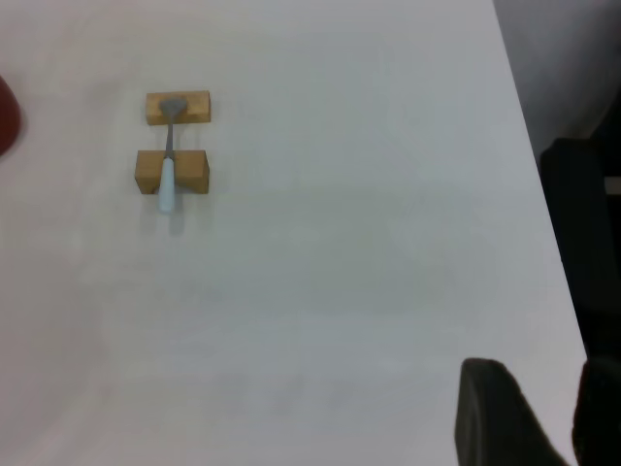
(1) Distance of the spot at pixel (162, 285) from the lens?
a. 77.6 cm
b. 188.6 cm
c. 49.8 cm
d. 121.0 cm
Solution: c. 49.8 cm
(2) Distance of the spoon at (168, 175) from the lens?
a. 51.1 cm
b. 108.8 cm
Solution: a. 51.1 cm
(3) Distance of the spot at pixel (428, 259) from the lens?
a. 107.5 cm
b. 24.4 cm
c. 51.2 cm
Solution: c. 51.2 cm
